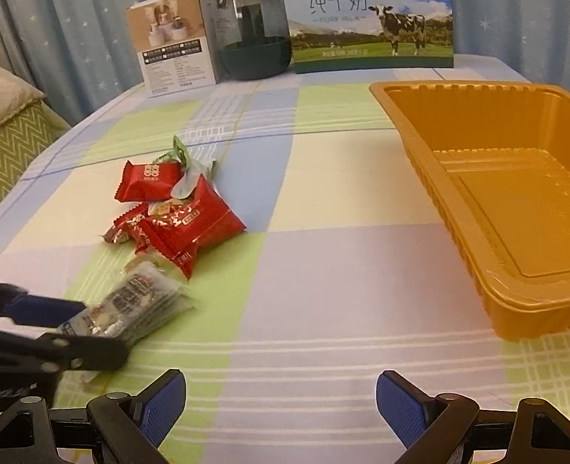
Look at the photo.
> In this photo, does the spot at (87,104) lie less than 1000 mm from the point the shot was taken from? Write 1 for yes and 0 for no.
0
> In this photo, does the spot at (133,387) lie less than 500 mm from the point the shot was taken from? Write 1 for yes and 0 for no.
1
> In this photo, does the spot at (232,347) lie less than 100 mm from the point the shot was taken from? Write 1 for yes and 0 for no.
0
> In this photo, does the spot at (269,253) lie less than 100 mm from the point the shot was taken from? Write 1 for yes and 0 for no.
0
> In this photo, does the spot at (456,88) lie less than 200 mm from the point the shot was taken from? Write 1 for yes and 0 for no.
0
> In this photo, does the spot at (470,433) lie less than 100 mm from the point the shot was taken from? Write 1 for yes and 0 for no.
1
